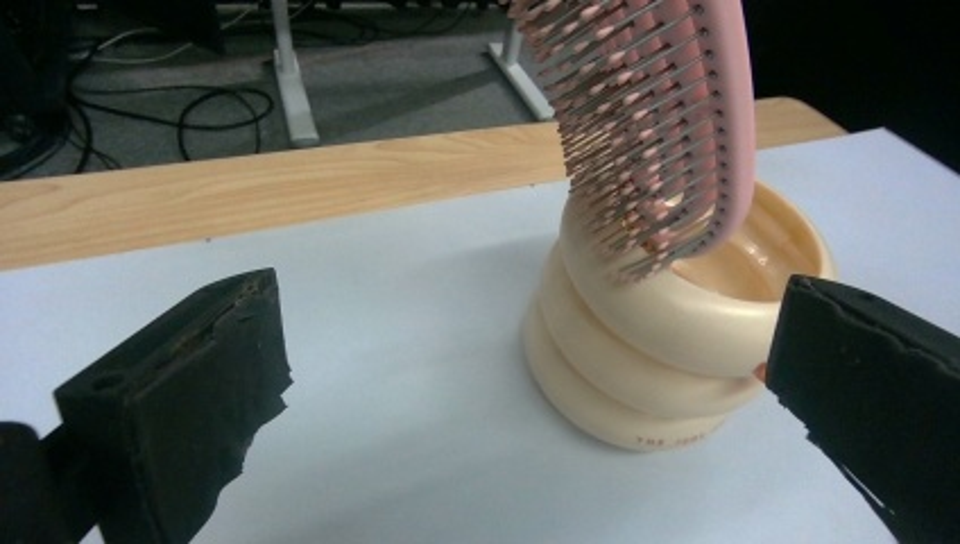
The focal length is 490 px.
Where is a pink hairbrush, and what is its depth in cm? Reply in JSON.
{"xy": [644, 60], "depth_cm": 10.8}
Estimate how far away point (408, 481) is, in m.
0.197
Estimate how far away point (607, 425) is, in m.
0.204
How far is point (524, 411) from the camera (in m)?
0.225
